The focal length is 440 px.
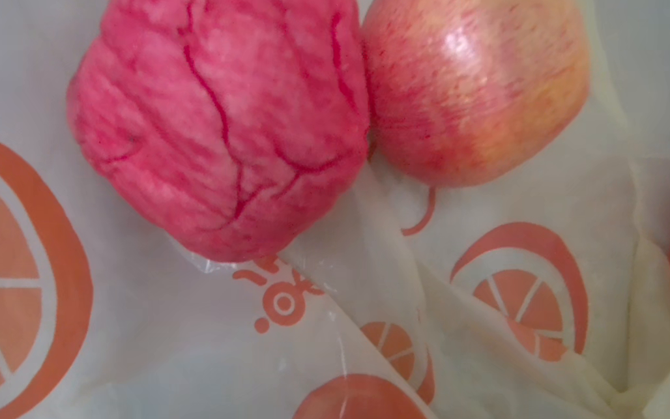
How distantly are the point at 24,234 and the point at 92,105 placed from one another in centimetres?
5.3

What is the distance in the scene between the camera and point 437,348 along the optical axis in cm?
16.6

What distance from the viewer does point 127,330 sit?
129mm

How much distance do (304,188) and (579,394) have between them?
147 mm

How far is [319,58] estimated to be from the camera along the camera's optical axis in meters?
0.101

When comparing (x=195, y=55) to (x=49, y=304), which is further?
(x=49, y=304)

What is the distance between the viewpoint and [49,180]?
12.3 centimetres

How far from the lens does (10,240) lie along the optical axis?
0.386 feet

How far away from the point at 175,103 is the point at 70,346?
0.269 feet

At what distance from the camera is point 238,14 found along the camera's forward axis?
9.4cm

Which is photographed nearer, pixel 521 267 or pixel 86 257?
pixel 86 257

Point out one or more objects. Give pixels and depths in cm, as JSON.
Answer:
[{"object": "pale red round fruit", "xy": [478, 65], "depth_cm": 12.2}, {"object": "pink wrinkly fruit", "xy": [224, 105], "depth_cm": 9.2}]

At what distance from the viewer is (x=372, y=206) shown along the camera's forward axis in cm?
16.2

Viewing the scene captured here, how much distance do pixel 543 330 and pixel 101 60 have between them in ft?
0.578

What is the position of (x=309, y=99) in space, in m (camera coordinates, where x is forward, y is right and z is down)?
(0.099, -0.007, -0.023)

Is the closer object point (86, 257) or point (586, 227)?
point (86, 257)

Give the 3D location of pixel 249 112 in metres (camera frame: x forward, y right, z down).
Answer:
(0.093, -0.019, -0.019)

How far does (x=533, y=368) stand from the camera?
17.8 centimetres
